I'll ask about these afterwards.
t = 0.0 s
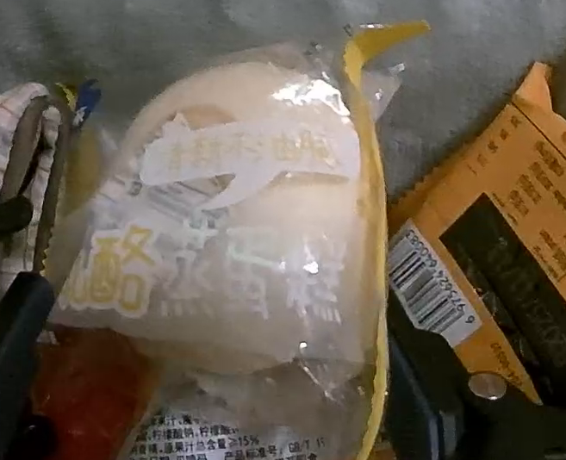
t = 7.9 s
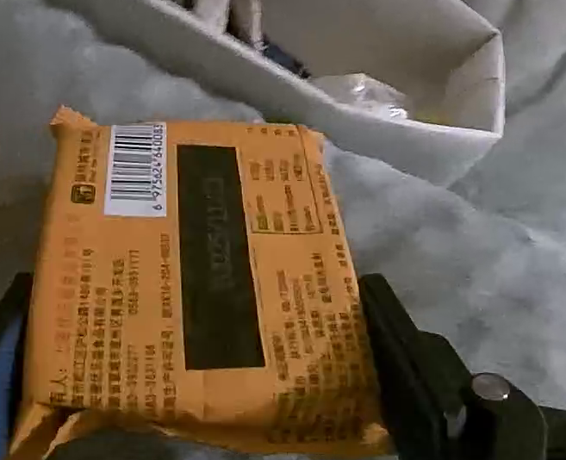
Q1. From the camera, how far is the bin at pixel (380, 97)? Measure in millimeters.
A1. Maybe 276 mm.

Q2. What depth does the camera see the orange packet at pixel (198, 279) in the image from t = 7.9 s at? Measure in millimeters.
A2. That's 99 mm.

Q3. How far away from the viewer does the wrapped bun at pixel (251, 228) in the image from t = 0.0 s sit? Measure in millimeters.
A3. It's about 88 mm away.

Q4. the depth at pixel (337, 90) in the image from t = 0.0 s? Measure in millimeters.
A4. Pixel (337, 90) in the image from t = 0.0 s sits about 96 mm away.

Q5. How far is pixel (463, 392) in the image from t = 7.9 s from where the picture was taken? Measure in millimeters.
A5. Its depth is about 80 mm.

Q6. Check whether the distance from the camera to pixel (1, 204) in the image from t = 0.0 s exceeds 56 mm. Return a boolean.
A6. true

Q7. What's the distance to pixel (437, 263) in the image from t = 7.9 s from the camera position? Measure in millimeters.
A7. About 153 mm.

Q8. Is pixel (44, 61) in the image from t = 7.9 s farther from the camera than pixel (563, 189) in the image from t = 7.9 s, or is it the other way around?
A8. Pixel (563, 189) in the image from t = 7.9 s, I'd say.

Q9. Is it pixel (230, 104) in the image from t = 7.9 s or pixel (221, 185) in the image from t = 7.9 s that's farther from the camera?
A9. Pixel (230, 104) in the image from t = 7.9 s is further away.

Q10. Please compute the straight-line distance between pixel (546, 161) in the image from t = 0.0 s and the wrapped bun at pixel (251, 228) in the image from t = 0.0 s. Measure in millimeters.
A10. Estimated: 60 mm.

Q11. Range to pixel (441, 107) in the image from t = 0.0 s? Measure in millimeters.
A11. Close to 104 mm.

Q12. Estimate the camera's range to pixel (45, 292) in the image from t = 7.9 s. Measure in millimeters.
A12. The depth is 91 mm.

